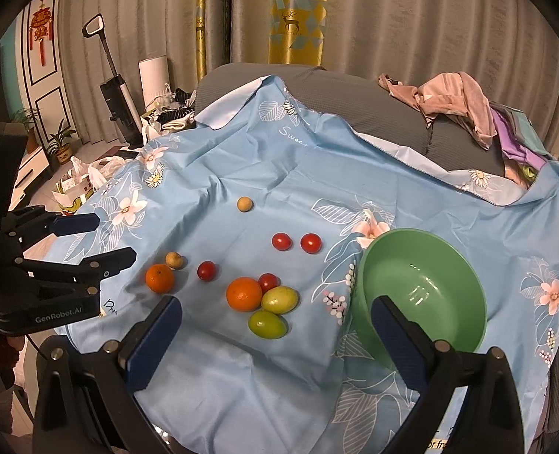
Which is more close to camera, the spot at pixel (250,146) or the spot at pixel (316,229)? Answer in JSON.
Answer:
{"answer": "spot at pixel (316,229)"}
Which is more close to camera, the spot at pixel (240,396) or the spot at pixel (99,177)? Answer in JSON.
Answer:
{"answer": "spot at pixel (240,396)"}
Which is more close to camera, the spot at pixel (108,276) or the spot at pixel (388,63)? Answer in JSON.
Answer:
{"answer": "spot at pixel (108,276)"}
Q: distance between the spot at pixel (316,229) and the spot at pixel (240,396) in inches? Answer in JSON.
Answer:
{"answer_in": 11.1}
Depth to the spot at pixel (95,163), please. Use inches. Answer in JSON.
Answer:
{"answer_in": 24.8}
